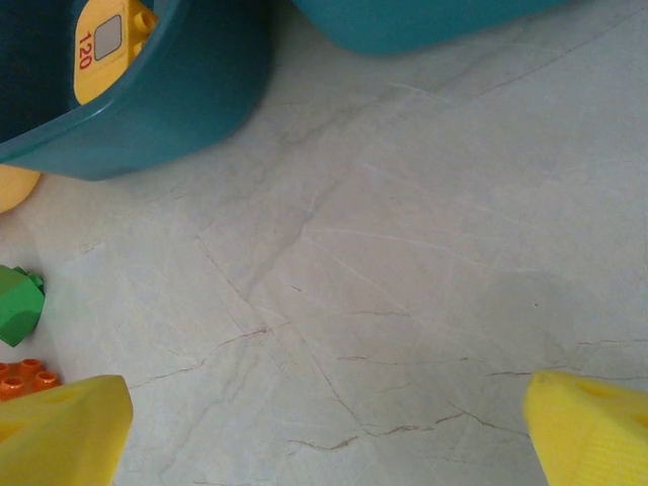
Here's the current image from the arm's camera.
**Question:** Pushing it away from the image centre, which direction does the yellow brick at [110, 39] go: left or right?
(a) right
(b) left
**Answer:** b

**Question:** If I widen the canvas only on the side where the yellow brick at [110, 39] lies relative to the gripper, do I extend the right or left edge?
(a) left
(b) right
**Answer:** a

